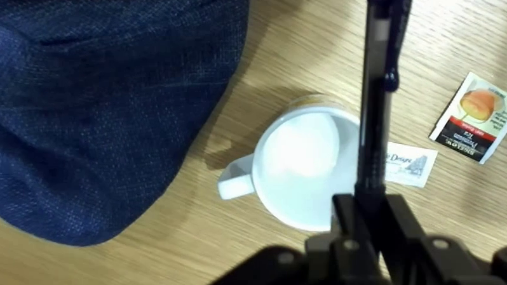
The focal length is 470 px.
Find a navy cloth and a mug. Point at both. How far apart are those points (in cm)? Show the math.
Navy cloth: at (56, 50), depth ≈ 32.6 cm
Mug: at (299, 169), depth ≈ 39.6 cm
Offset in the image plane ≈ 19.1 cm
Depth offset = 39.6 - 32.6 = 7.0 cm
Distance = √(offset in the image plane² + depth offset²) = √(19.1² + 7.0²) = 20.3 cm
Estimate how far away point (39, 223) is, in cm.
40.3
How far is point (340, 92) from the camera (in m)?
0.403
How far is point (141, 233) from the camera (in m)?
0.471
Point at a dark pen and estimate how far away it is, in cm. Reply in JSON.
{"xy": [387, 58], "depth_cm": 14.2}
